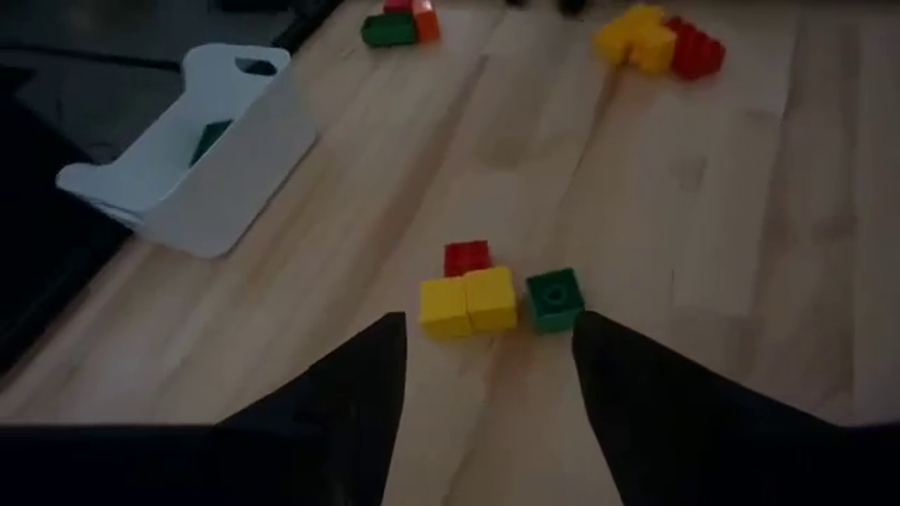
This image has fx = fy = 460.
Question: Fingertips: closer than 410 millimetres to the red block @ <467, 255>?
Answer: Yes.

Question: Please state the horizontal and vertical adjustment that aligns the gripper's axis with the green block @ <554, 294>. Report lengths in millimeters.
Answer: 54 millimetres to the right; 67 millimetres down.

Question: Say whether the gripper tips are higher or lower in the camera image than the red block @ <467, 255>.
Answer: Lower.

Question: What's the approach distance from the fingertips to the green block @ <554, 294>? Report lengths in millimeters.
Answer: 169 millimetres.

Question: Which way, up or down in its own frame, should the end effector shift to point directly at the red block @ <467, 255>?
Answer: Down.

